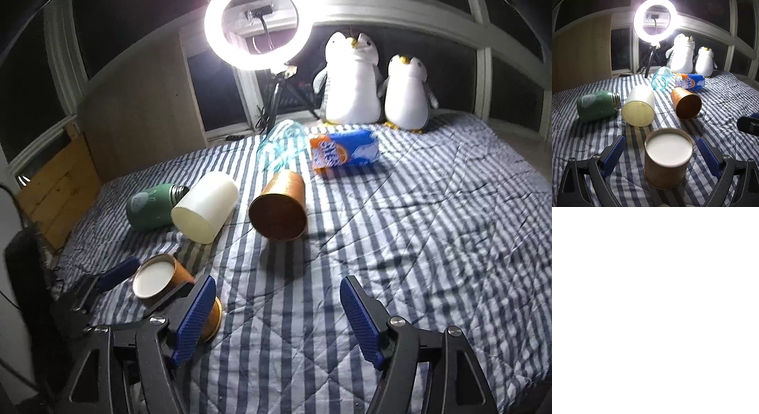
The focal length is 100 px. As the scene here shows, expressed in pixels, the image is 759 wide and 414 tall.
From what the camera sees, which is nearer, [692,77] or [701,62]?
[692,77]

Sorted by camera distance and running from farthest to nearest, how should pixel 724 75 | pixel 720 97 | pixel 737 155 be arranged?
pixel 724 75 > pixel 720 97 > pixel 737 155

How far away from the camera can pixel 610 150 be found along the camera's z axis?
8.0 centimetres

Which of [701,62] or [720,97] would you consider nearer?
[720,97]

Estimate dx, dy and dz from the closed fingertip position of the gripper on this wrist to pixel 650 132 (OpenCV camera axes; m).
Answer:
(-0.021, 0.027, 0.097)

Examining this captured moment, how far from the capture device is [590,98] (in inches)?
8.66

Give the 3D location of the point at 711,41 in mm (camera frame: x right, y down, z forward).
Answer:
(485, -570, 643)

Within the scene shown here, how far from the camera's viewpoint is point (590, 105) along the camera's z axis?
0.216 m

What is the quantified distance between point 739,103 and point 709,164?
42.6cm

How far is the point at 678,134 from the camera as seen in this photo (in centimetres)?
11.5

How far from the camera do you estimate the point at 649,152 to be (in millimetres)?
96

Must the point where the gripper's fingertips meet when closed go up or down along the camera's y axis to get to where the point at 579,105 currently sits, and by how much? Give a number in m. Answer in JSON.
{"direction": "up", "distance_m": 0.039}

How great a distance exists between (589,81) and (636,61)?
32.8 cm

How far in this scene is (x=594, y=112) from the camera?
0.224 meters

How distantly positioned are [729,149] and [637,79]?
19.16 inches

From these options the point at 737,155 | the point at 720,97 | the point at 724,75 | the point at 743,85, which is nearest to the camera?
the point at 737,155

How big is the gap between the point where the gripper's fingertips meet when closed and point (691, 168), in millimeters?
104

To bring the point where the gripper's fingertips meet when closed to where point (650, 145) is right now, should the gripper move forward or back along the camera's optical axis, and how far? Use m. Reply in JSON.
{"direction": "back", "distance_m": 0.026}

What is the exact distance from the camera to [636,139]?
0.208 m

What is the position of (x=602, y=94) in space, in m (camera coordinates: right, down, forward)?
(-0.144, -0.026, 0.239)

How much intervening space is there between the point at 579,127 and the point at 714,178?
366mm

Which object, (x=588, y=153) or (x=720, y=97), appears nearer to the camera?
(x=588, y=153)

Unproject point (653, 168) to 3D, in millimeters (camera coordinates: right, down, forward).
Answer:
(-3, 75, 95)

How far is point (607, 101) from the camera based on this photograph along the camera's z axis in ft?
0.778

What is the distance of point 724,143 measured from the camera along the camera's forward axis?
186 millimetres

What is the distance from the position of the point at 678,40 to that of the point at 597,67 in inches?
20.51

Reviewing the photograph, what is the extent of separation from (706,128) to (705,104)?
11.9cm
